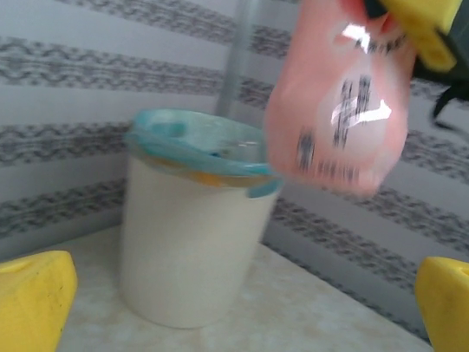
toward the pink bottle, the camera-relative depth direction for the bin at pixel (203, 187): closer
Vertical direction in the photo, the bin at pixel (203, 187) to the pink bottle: up.
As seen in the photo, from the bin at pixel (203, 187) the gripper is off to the right.
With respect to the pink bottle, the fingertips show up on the left side of the frame.
